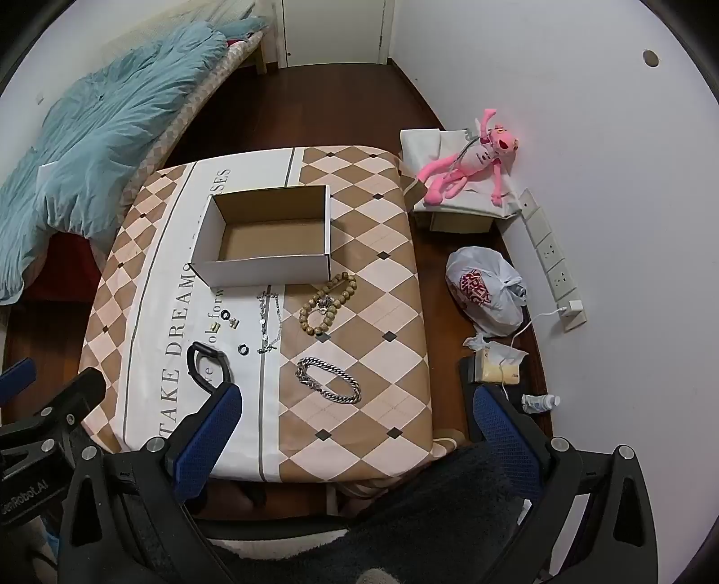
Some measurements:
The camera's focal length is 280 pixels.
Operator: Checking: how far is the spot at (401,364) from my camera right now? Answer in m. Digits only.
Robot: 0.335
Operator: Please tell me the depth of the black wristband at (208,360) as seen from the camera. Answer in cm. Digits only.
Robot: 32.3
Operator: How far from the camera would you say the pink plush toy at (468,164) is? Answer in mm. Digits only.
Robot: 786
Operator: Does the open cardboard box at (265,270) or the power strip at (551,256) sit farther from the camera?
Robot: power strip
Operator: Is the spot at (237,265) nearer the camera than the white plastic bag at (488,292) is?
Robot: Yes
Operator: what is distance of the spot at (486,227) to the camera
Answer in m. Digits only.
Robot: 0.866
